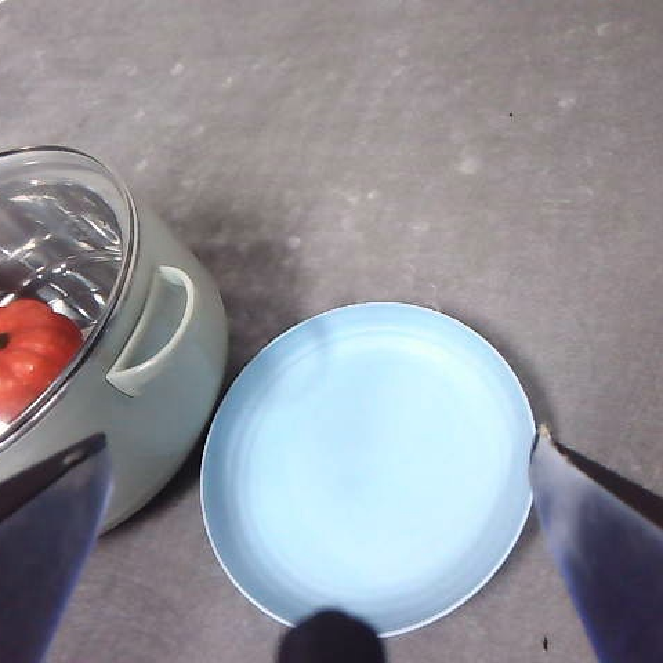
[request] Moving forward 13 cm along where it's aimed, does the hand stay short of the orange pumpkin @ (15, 355)?
[reply] yep
[request] Quick one: fingertip distance to the plate @ (373, 463)? Answer in a sentence.
[reply] The plate @ (373, 463) lies roughly 25 cm from the fingertips.
[request] Is the gripper currently to the right of the orange pumpkin @ (15, 355), so that it must move left?
[reply] yep
